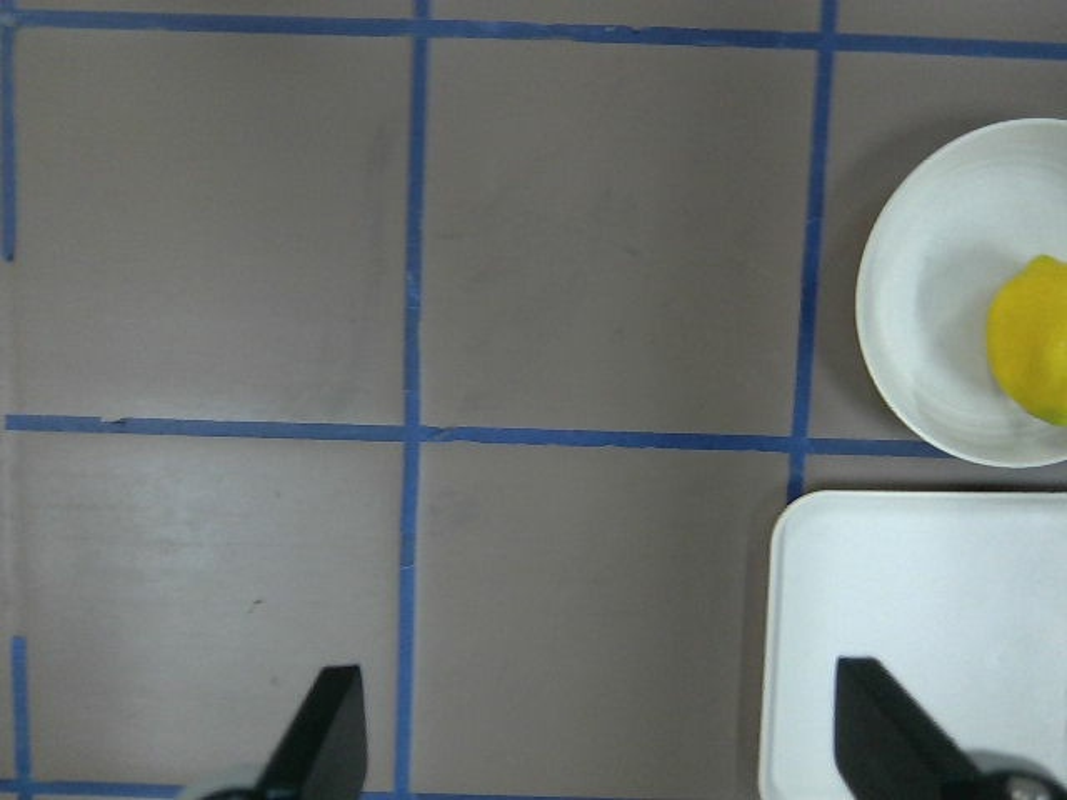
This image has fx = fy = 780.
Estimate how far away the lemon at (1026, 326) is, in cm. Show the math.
Real span ≈ 8.2 cm
Endpoints: (1026, 265), (1026, 410)
Apparent span = 410 - 265 = 145 px
Depth = focal length × real span / apparent span = 780 × 8.2 / 145 = 44.1 cm
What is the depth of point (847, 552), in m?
0.48
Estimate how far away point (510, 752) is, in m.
0.50
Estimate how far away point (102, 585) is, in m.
0.49
